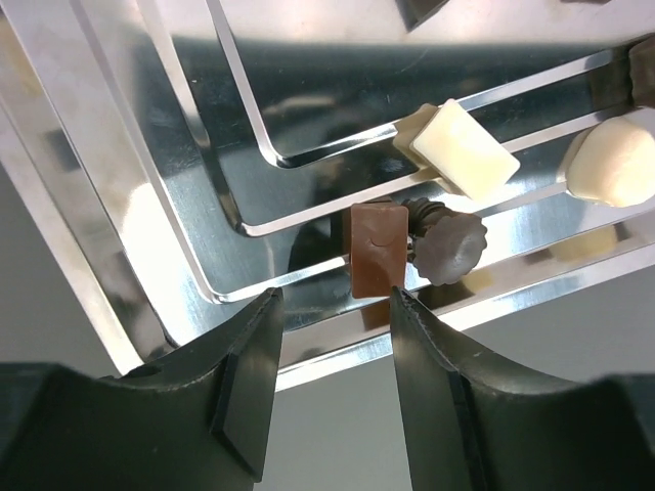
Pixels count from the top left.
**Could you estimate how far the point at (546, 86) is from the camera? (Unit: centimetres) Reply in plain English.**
Seen from the camera, the point at (546, 86) lies at a depth of 15.2 centimetres.

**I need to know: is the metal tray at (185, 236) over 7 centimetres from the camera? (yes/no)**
Yes.

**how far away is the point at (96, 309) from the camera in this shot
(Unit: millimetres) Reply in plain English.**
The camera sees the point at (96, 309) at a depth of 154 millimetres.

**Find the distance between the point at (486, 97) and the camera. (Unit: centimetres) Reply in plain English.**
From the lens, the point at (486, 97) is about 15.2 centimetres away.

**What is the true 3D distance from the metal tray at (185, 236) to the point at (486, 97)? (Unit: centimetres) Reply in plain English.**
The metal tray at (185, 236) and the point at (486, 97) are 12.8 centimetres apart.

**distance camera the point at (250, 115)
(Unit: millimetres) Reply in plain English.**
The distance between the lens and the point at (250, 115) is 147 millimetres.

